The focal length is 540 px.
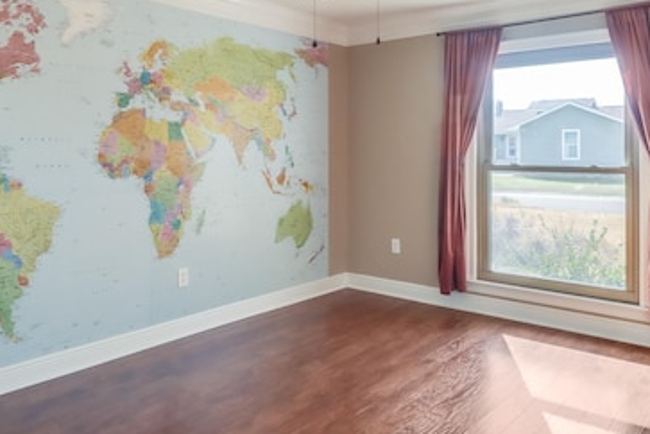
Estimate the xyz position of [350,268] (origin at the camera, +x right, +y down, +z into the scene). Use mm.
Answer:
(254, 487, 5403)

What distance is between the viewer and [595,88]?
3879 millimetres

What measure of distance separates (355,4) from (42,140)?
101 inches

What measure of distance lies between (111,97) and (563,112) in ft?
10.8

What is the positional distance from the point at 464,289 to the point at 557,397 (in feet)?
5.32

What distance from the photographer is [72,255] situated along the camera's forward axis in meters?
3.37

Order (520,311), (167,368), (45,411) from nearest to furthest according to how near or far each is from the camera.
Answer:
(45,411) < (167,368) < (520,311)

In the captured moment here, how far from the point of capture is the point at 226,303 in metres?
4.30

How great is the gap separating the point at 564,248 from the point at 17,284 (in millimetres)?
3761

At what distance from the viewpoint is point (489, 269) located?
4.60 m

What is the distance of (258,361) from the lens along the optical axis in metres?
3.55

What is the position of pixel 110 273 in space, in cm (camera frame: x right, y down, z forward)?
(-139, 35, 357)

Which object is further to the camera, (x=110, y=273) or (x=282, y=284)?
(x=282, y=284)

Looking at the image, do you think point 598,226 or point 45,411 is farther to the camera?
point 598,226

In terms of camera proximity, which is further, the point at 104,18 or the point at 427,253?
the point at 427,253

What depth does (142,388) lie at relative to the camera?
3.19 meters

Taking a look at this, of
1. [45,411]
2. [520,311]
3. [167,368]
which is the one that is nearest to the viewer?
[45,411]

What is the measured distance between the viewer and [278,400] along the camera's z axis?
301 centimetres

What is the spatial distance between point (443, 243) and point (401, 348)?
1175mm

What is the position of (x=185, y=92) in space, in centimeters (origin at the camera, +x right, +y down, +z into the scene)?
(-101, -91, 384)

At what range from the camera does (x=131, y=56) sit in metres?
3.53

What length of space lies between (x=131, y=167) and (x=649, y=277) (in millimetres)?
3595

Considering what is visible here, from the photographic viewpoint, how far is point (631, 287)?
3.89m
